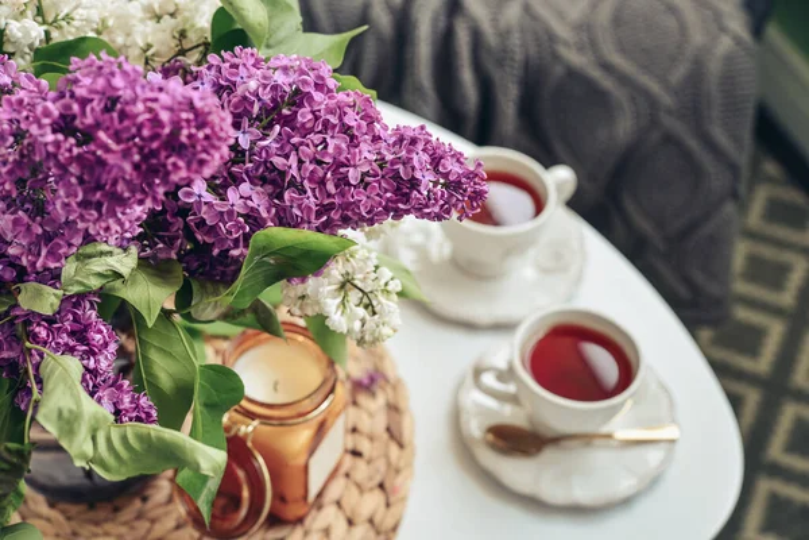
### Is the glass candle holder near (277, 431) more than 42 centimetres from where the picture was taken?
Yes

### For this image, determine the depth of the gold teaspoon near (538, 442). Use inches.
Approx. 35.8 inches

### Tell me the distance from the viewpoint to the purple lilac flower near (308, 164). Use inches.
Approx. 23.9 inches

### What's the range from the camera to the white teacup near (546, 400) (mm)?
Approx. 868 millimetres

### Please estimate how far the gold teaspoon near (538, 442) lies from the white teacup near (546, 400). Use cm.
Approx. 5.4 centimetres

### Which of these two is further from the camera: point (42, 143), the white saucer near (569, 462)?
The white saucer near (569, 462)

